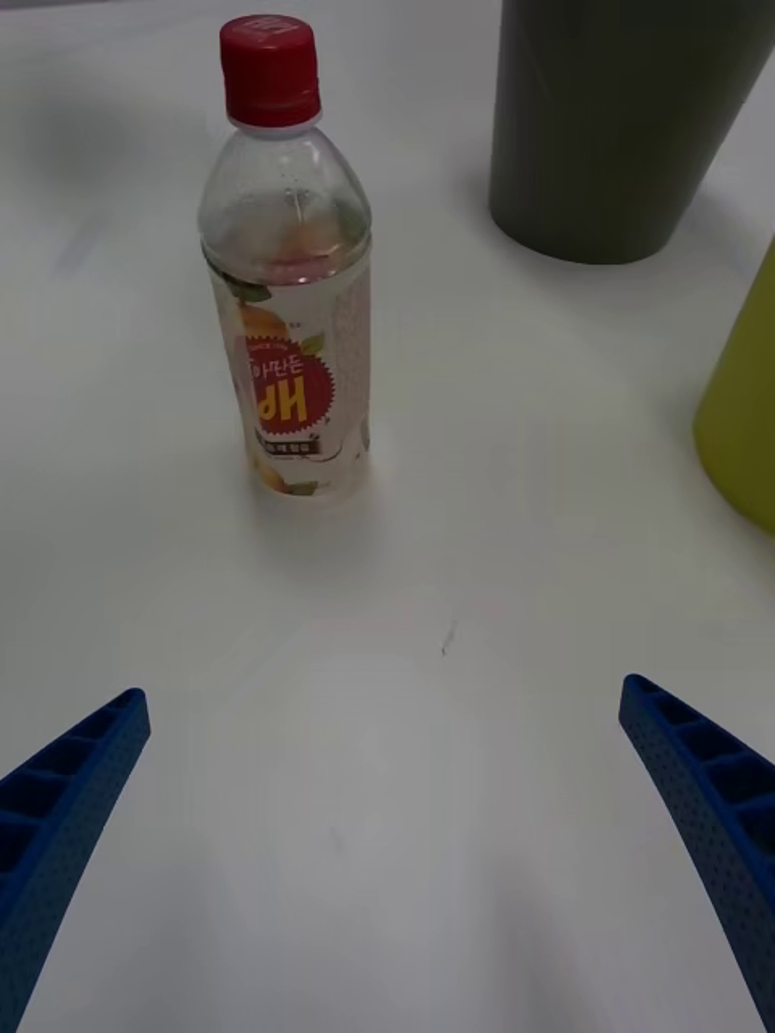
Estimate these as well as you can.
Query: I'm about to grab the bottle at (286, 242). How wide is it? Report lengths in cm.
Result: Just about 6.1 centimeters.
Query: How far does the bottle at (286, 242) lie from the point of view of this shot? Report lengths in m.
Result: About 0.224 meters from the camera.
